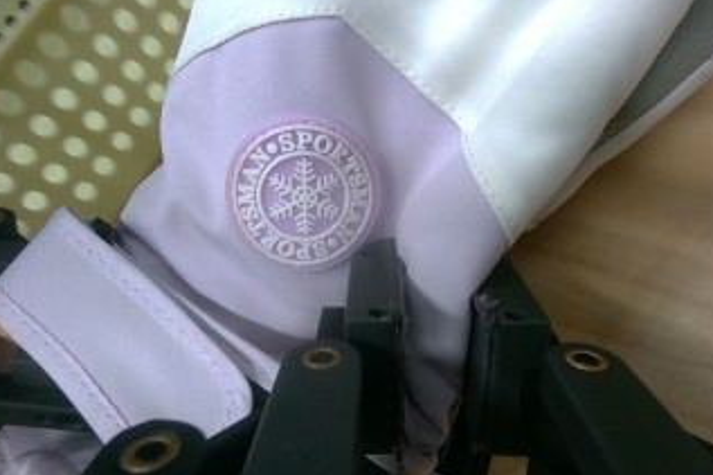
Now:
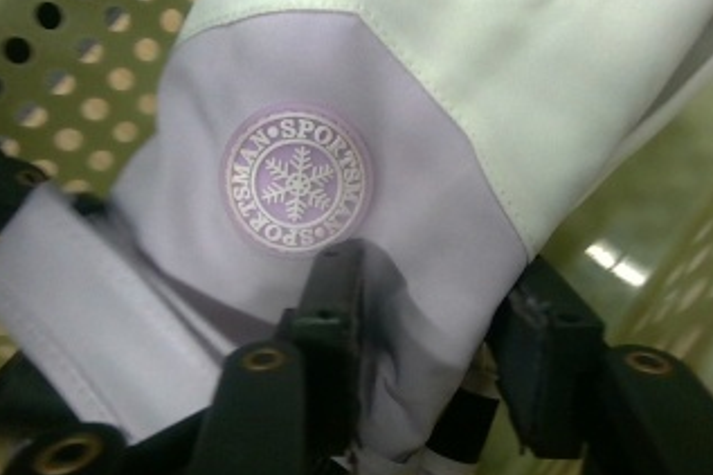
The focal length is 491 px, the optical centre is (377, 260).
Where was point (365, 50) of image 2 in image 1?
moved
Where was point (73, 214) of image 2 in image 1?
moved
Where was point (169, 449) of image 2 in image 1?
on the gripper
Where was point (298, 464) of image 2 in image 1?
on the gripper
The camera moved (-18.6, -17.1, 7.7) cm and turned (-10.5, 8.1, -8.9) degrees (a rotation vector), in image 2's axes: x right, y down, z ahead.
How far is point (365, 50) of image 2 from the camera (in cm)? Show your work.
In image 1: it moved, so can't triangulate
Estimated depth ≈ 8.9 cm
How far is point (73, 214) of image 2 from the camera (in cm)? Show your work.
In image 1: it moved, so can't triangulate
Estimated depth ≈ 9.4 cm
